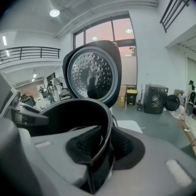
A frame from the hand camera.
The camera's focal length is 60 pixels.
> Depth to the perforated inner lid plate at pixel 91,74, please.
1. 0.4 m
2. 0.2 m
2.
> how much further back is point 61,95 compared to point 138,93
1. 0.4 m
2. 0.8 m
1.
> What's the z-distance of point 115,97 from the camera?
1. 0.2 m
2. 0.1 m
1.
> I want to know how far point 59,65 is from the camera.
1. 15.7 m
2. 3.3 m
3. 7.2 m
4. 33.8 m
2.
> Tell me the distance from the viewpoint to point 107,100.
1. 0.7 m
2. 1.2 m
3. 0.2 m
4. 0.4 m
3.
